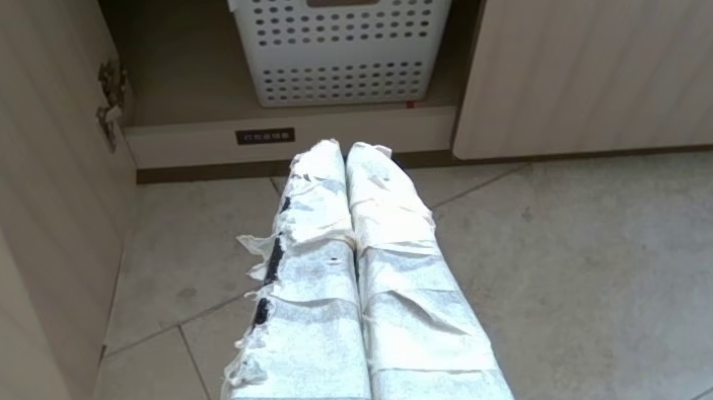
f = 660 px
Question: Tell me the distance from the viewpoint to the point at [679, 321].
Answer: 76.9 centimeters

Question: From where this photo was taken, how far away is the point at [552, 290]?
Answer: 79.0 centimeters

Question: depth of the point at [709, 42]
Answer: 70.0 centimeters

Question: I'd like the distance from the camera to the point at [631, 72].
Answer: 72.7 centimeters

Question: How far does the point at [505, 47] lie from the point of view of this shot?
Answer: 67.7 centimeters

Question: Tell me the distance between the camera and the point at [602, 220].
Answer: 84.4 centimeters

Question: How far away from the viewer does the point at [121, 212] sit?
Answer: 74.2 centimeters

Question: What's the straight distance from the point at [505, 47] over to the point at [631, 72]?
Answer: 15.2 centimeters

